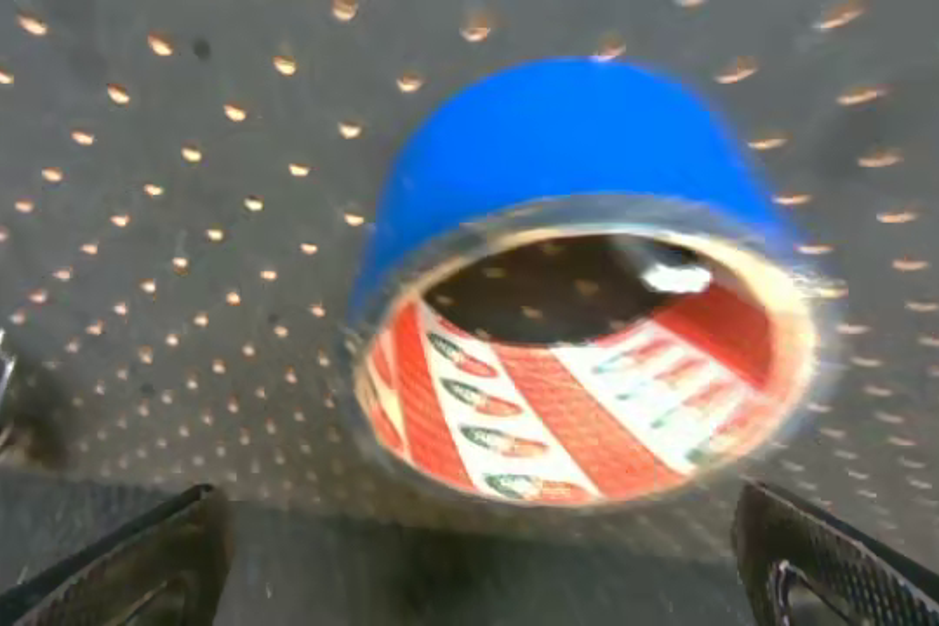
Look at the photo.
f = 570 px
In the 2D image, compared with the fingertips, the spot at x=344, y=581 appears lower.
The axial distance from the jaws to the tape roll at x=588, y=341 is 0.068 m.
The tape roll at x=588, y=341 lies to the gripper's right.
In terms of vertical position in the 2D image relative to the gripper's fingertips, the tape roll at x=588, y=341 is further up.
